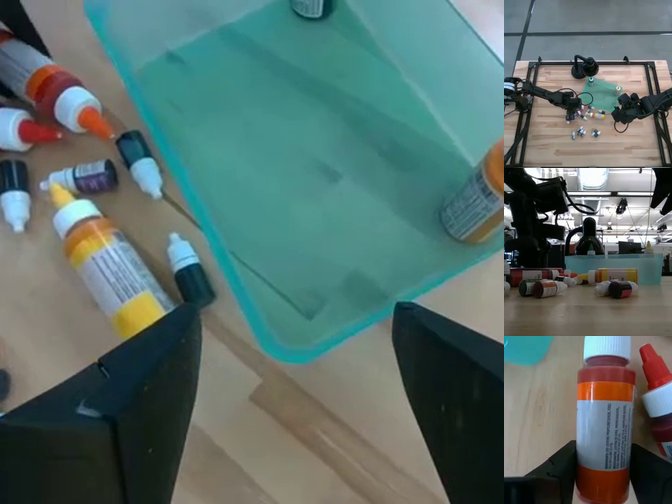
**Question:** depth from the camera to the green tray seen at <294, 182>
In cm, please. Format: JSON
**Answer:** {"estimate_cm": 29.9}

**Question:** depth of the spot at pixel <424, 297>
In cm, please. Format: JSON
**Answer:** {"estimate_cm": 27.1}

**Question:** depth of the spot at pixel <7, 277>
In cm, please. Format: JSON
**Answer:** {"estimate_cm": 29.4}

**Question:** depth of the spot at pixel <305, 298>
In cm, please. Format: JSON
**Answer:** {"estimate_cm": 27.7}

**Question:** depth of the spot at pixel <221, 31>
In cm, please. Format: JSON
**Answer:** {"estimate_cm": 33.7}

